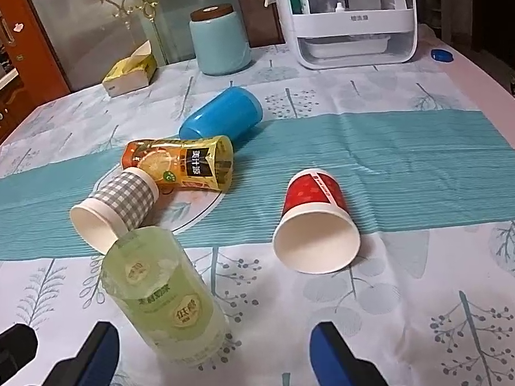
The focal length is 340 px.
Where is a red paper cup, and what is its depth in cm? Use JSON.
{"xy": [317, 236], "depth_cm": 28.6}
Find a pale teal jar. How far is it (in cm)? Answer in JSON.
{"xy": [217, 29], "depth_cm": 56.7}
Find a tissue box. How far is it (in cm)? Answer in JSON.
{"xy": [133, 72], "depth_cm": 67.3}
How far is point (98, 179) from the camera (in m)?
0.49
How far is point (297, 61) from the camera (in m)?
0.57
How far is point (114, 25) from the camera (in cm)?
74.4
